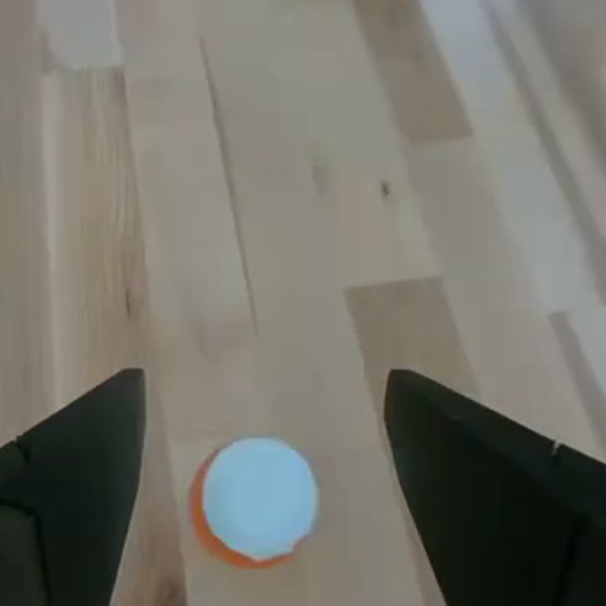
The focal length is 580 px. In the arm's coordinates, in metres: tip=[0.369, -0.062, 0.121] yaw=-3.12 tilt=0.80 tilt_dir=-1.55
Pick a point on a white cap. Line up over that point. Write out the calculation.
White cap: at (260, 484)
Spot straight below the gripper: (268, 428)
Error right in the image ~ -0.003 m
Error up in the image ~ -0.012 m
Image right, in the arm's axes = (cos(yaw), sin(yaw)) = (cos(-3.12), sin(-3.12)) = (-1.000, -0.022)
Image up, in the arm's axes = (-sin(yaw), cos(yaw)) = (0.022, -1.000)
Move = error right * image right + error up * image up = -0.003 * (-1.000, -0.022) + (-0.012) * (0.022, -1.000) = (0.003, 0.012) m
Target = tip + move = (0.369, -0.062) + (0.003, 0.012) = (0.372, -0.050) m
Length of the move = sqrt(0.003**2 + 0.012**2) = 0.012 m
Lined up to begin with (within 0.02 m)? 0.012 < 0.02, so yes
